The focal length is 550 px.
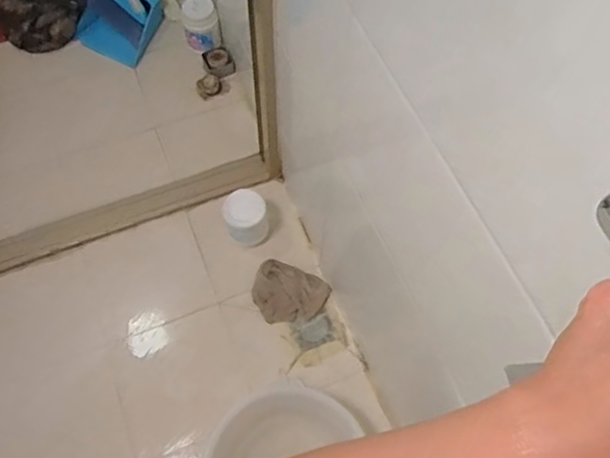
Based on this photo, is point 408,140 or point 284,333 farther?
point 284,333

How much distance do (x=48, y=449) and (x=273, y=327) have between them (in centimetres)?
58.1

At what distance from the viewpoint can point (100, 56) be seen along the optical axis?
1731mm

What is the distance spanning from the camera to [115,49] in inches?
68.34

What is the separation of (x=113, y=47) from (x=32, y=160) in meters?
0.474

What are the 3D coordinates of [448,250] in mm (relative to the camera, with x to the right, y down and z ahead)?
(318, 47, 1231)

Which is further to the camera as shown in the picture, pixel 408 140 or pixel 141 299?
pixel 141 299

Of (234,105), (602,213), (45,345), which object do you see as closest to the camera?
(602,213)

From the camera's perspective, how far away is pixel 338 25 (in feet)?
3.490

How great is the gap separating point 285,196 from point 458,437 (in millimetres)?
1276

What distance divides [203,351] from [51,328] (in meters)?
0.382

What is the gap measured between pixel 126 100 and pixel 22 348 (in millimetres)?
772

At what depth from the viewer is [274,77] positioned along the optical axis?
1.206 m

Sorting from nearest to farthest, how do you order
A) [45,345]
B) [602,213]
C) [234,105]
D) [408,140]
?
[602,213] → [408,140] → [45,345] → [234,105]

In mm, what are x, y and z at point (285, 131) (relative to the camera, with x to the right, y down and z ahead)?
(-49, -241, 1361)

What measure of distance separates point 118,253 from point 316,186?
55.1 cm

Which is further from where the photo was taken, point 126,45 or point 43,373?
point 126,45

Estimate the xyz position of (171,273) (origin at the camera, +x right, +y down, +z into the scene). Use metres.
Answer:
(-0.350, 0.115, 1.442)

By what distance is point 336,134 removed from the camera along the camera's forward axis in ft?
4.362

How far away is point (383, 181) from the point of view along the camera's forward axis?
51.40 inches

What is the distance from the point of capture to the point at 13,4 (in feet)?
4.978

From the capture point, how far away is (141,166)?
5.134ft

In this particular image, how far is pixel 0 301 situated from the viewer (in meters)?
1.353
